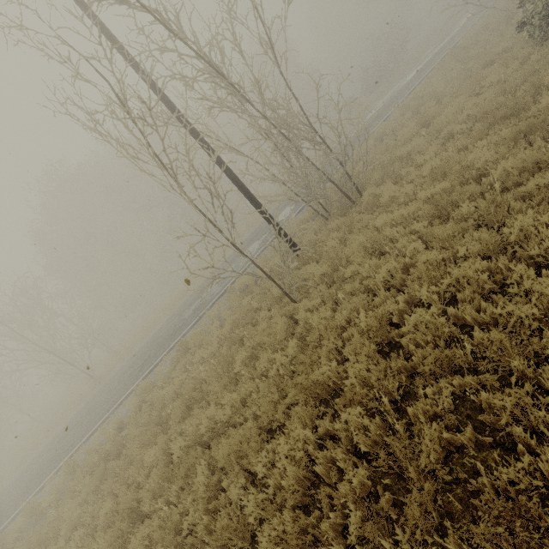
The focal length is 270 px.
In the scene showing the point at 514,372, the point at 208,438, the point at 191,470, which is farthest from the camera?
the point at 208,438

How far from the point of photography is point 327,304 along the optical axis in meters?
6.95

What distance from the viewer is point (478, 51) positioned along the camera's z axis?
14.2 meters

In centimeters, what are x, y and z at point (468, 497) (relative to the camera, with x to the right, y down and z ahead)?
(208, 239, 294)

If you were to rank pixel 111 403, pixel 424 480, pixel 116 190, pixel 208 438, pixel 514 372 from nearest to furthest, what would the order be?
pixel 424 480 → pixel 514 372 → pixel 208 438 → pixel 111 403 → pixel 116 190

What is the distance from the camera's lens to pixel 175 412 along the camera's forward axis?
7.87m

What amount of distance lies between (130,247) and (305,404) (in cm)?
3223

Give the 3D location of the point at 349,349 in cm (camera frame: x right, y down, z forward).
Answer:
(145, 145, 530)

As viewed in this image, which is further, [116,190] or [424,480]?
[116,190]

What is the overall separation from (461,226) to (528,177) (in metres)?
1.52

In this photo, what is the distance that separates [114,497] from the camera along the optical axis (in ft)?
23.5

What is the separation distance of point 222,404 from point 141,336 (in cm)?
1764

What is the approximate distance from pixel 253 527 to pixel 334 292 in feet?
15.9

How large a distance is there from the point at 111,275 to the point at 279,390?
1318 inches

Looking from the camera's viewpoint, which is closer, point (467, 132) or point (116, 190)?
point (467, 132)

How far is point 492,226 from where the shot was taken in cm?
539

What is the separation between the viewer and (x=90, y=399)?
18.2 metres

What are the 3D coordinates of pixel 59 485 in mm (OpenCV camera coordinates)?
(-8525, 8389, 10891)

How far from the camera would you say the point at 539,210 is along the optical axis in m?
4.52

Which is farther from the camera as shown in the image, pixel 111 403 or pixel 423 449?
pixel 111 403

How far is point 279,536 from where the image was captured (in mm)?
3861

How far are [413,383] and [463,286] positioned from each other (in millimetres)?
1837
